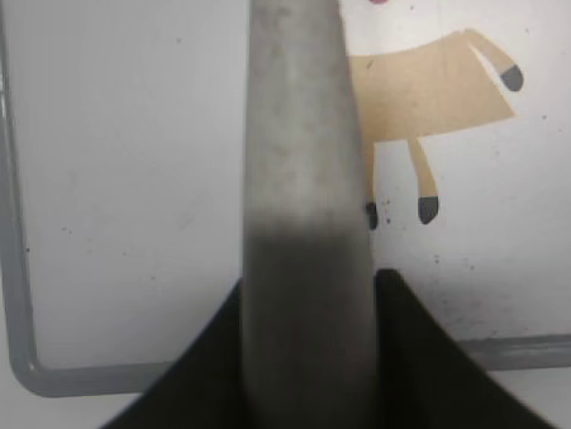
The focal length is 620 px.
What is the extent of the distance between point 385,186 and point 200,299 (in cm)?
5.9

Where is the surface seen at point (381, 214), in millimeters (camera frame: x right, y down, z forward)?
(25, 0, 160)

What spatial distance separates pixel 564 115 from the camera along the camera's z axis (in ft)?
0.49

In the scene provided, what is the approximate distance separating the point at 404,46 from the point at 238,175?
0.06m

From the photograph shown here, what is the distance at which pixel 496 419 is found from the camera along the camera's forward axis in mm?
71

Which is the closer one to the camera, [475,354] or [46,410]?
[475,354]

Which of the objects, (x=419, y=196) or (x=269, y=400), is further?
(x=419, y=196)

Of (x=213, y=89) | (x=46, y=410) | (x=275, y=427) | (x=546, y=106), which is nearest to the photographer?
(x=275, y=427)

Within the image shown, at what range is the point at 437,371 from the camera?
0.271 ft

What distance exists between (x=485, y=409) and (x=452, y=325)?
0.09 metres

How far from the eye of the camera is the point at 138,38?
0.17 metres

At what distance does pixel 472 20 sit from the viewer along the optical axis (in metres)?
0.15

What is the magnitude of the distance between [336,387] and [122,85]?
0.399ft

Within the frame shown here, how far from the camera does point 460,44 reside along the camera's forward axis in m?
0.15

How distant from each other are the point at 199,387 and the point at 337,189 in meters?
0.03

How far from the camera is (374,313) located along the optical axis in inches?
3.62

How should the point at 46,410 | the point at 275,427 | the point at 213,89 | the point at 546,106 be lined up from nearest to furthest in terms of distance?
the point at 275,427 < the point at 546,106 < the point at 213,89 < the point at 46,410

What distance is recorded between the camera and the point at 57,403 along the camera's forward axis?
19.2cm

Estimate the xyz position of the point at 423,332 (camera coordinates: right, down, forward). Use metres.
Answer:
(0.021, 0.018, 0.093)

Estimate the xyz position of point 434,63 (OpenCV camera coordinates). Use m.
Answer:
(0.038, -0.038, 0.155)

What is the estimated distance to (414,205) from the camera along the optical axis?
6.22 inches

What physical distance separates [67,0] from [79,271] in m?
0.08

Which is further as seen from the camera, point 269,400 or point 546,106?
point 546,106
